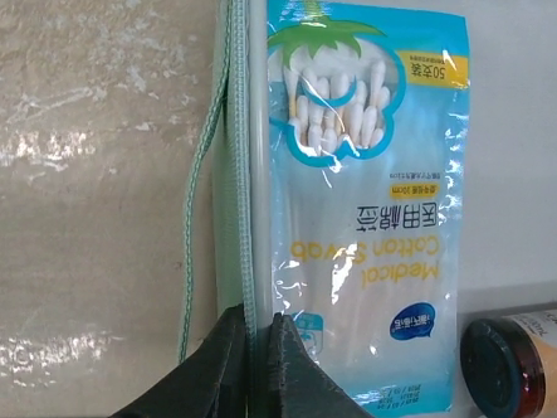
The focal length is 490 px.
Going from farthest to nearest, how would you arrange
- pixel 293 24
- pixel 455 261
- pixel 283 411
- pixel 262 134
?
pixel 455 261 > pixel 293 24 > pixel 262 134 > pixel 283 411

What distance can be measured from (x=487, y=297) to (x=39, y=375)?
0.650 feet

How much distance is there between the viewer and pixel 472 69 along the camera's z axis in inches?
8.43

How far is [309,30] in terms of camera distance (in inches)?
7.35

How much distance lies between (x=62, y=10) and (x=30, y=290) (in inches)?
4.29

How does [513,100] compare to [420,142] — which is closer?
[420,142]

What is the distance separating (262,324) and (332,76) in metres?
0.103

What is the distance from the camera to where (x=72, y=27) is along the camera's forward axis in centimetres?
19.3

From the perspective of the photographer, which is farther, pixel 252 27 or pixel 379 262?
pixel 379 262

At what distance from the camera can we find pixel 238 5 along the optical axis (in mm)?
126

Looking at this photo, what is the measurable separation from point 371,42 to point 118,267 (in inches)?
5.28

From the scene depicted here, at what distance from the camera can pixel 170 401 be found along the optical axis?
8.0cm

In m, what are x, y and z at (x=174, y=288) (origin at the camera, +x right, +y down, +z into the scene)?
(-0.044, 0.034, 0.205)

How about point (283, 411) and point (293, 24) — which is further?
point (293, 24)

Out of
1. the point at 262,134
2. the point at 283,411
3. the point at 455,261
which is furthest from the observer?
the point at 455,261

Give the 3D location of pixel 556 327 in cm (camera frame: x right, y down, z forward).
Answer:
(11.7, 5.0, 19.9)

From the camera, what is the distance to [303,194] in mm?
186

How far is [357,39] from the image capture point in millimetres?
190

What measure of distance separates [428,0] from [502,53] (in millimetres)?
41

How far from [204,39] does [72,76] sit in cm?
5.3

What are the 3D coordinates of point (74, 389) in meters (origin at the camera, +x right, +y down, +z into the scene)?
(-0.084, 0.075, 0.199)

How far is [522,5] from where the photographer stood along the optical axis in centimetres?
21.7

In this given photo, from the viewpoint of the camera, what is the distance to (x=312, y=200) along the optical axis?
186 mm
